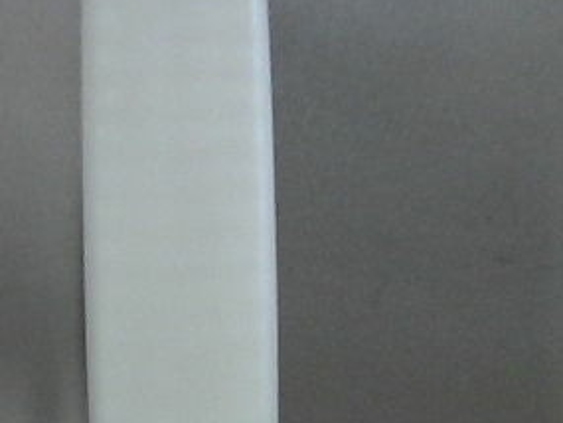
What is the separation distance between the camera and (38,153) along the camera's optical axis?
24.6cm

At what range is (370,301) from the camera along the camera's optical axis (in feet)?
0.822

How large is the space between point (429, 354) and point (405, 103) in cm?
6.8

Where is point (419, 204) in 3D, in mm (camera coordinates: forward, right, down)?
(253, 37, -2)

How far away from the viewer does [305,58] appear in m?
0.254

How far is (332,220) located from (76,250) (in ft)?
0.230

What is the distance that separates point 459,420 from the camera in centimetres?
25.0

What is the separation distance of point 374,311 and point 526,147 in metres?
0.060

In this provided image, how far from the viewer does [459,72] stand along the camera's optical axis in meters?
0.256

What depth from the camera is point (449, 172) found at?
25.4cm

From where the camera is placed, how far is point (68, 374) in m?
0.242

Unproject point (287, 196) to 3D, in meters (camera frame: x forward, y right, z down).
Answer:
(0.251, 0.001, -0.004)

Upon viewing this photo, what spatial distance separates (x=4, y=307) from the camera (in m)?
0.242

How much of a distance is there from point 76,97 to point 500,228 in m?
0.120

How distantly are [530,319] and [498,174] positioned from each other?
1.55 inches

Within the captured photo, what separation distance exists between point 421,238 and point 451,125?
3.1 cm

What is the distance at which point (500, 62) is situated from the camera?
0.257 m

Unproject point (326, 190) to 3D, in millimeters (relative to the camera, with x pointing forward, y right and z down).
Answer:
(252, 12, -6)
